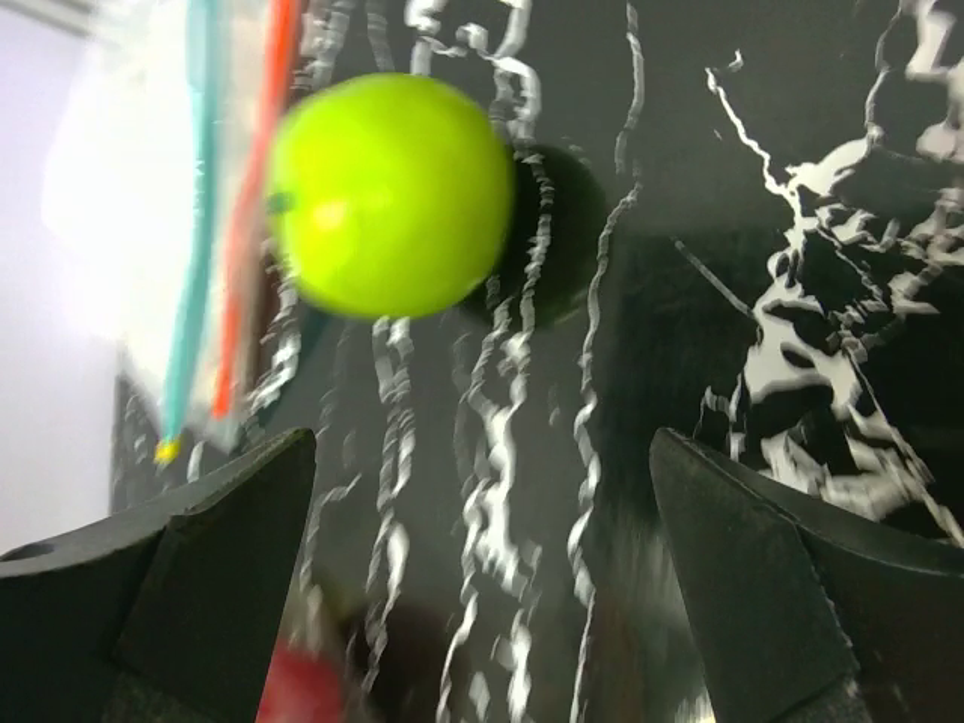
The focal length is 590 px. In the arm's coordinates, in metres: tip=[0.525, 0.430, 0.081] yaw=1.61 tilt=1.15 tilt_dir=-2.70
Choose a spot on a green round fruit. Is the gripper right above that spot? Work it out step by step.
Green round fruit: pixel (389, 187)
Going straight down, the gripper lands at: (600, 443)
Offset right in the image ≈ -0.024 m
Offset up in the image ≈ 0.072 m
Image right, in the arm's axes = (cos(yaw), sin(yaw)) = (cos(1.61), sin(1.61)) = (-0.039, 0.999)
Image up, in the arm's axes = (-sin(yaw), cos(yaw)) = (-0.999, -0.039)
Move = offset right * image right + offset up * image up = -0.024 * (-0.039, 0.999) + 0.072 * (-0.999, -0.039) = (-0.071, -0.027) m
Goal = tip + move = (0.525, 0.430) + (-0.071, -0.027) = (0.454, 0.403) m
Length of the move = sqrt((-0.071)^2 + (-0.027)^2) = 0.076 m
Lined up (within 0.02 m)? 0.076 >= 0.02, so no
